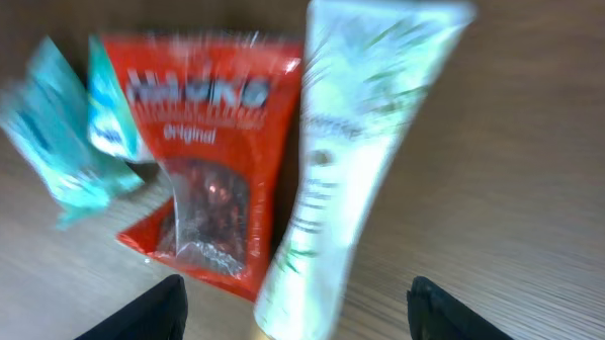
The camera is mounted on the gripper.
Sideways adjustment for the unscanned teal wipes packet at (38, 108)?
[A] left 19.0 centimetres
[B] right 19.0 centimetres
[A] left 19.0 centimetres
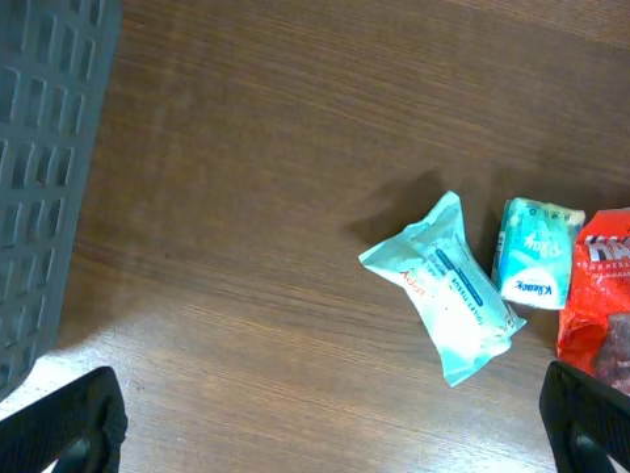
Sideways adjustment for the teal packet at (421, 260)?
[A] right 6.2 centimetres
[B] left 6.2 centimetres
[A] right 6.2 centimetres
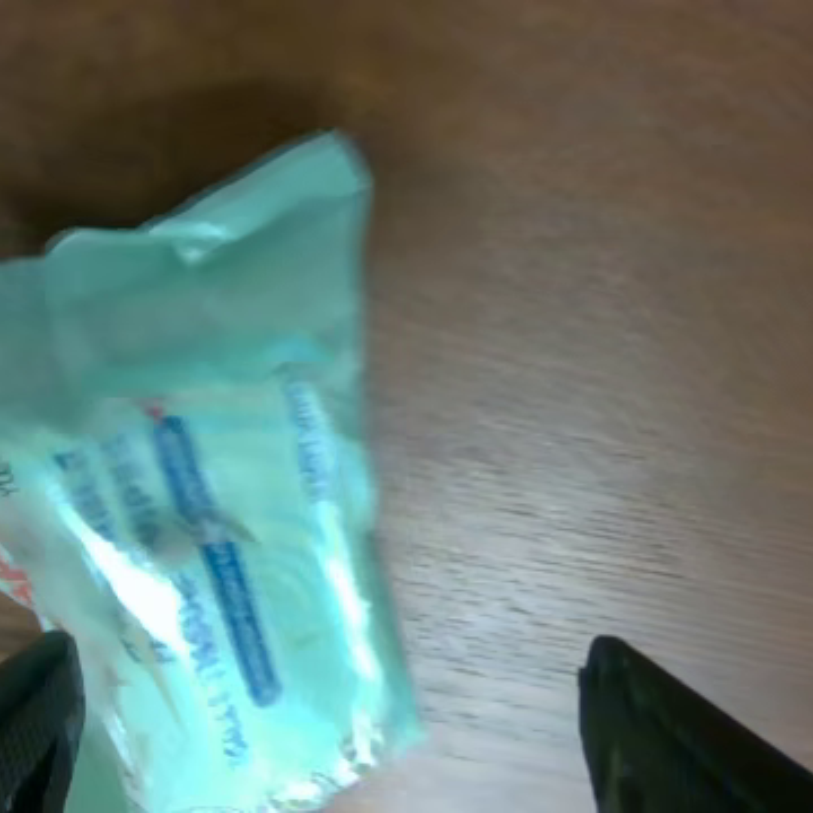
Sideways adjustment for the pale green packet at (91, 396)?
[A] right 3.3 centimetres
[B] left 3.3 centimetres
[B] left 3.3 centimetres
